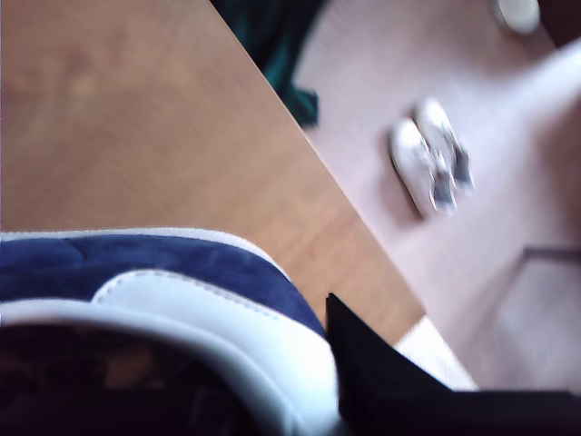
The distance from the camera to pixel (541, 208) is 52.2 inches.
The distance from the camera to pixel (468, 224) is 49.0 inches.
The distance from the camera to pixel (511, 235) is 50.7 inches.
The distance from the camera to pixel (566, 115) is 53.7 inches.
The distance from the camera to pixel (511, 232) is 50.7 inches.
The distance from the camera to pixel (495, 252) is 50.0 inches.
